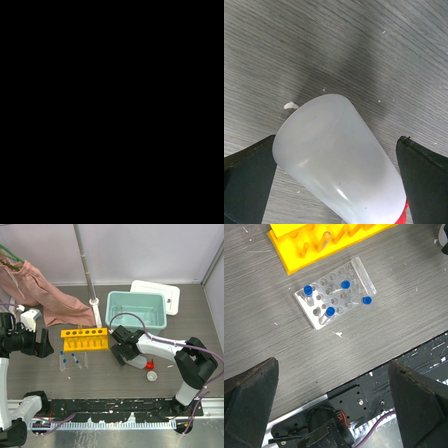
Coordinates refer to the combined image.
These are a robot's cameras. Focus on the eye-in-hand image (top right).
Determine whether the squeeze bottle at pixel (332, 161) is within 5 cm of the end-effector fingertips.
Yes.

